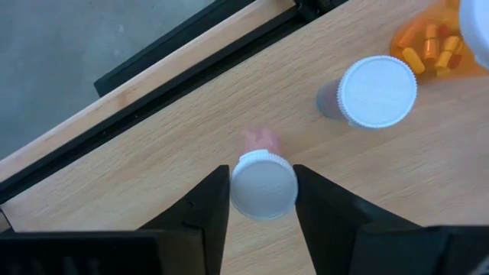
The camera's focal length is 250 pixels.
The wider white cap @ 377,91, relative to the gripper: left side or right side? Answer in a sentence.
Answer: To center on the wider white cap @ 377,91, the arm must translate right.
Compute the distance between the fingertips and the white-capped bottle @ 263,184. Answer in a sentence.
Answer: The distance separating the white-capped bottle @ 263,184 from the fingertips is 17 millimeters.
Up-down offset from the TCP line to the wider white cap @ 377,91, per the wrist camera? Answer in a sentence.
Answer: The gripper's vertical error to the wider white cap @ 377,91, expressed in its own frame, is 39 millimeters up.
